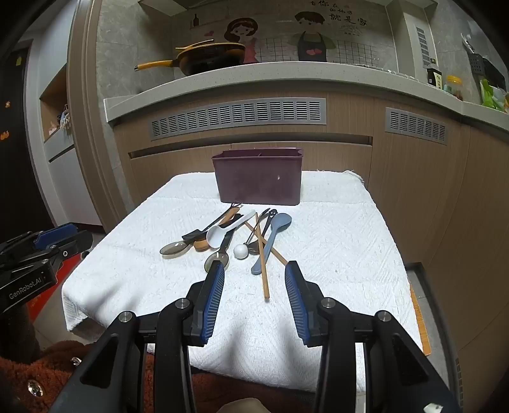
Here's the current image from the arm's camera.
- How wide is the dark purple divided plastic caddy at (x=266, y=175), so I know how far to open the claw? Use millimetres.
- about 179 millimetres
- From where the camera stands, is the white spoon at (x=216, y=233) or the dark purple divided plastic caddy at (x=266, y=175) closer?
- the white spoon
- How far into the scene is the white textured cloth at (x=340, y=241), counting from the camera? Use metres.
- about 0.296 metres
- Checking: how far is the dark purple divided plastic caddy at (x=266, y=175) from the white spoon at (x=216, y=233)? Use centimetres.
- about 15.3 centimetres
